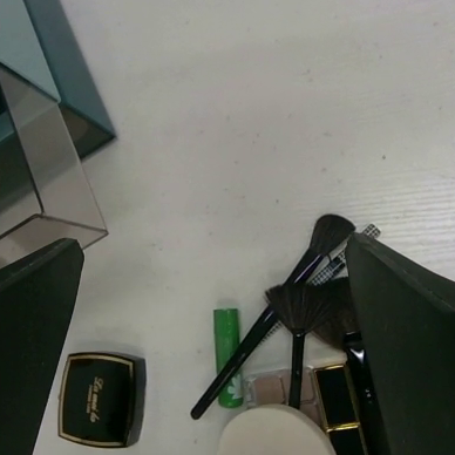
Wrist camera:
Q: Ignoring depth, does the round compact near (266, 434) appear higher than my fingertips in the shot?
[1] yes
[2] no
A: 2
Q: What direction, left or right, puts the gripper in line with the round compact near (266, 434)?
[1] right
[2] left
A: 1
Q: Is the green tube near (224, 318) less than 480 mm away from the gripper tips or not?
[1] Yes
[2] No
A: 1
